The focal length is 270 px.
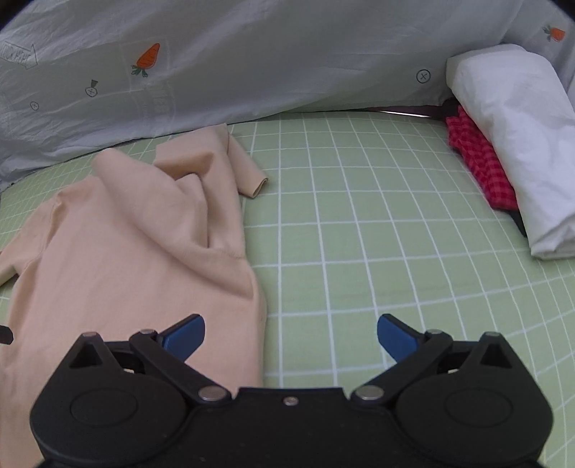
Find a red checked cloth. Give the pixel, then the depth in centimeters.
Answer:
(482, 159), 26.4 centimeters

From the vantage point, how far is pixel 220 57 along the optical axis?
0.331 m

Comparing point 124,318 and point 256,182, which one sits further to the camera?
point 256,182

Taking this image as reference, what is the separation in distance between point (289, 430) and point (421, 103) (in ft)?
1.666

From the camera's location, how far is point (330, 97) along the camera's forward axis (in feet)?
1.215

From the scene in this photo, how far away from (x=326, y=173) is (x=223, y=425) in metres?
0.230

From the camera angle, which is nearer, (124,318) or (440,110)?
(124,318)

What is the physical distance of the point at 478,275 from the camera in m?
0.170

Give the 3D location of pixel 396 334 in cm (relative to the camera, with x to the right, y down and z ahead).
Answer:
(4.1, 3.4, 9.8)

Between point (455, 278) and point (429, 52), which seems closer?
point (455, 278)

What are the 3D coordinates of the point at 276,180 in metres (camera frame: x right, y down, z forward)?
(-0.016, -0.063, 0.238)

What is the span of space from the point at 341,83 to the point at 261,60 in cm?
13.3

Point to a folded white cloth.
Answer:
[516, 144]

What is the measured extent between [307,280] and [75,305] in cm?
18.6

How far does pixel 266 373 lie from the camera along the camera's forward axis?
13.9 cm

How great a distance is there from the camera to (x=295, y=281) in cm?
17.5

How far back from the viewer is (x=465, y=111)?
30.3 centimetres

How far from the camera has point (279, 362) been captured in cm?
14.3

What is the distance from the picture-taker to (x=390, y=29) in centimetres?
28.1
